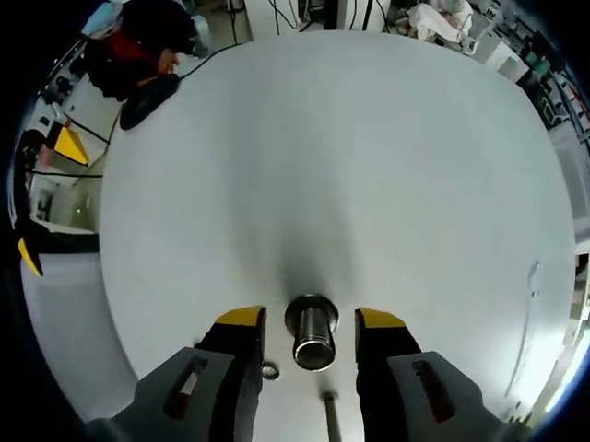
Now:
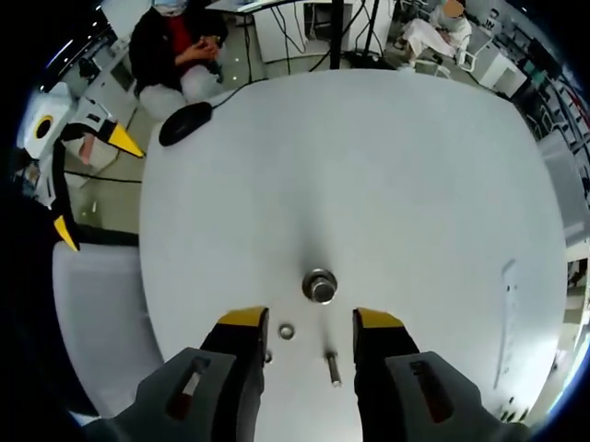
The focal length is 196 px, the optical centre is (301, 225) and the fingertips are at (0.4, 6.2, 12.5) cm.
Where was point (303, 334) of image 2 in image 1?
[291, 375]
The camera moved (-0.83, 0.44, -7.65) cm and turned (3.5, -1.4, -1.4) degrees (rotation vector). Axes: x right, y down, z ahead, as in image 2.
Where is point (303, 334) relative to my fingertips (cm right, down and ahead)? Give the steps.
Match in image 1: (291, 375)
Lens distortion: too large to triangulate
Depth by eye ≈ 20.2 cm
Right of the camera ≈ 0.2 cm
Down from the camera ≈ 12.7 cm
Offset = (right, down, depth) - fingertips = (0.2, 12.7, 20.2) - (0.4, 6.2, 12.5) = (-0.2, 6.5, 7.7) cm
Between the fingers? no
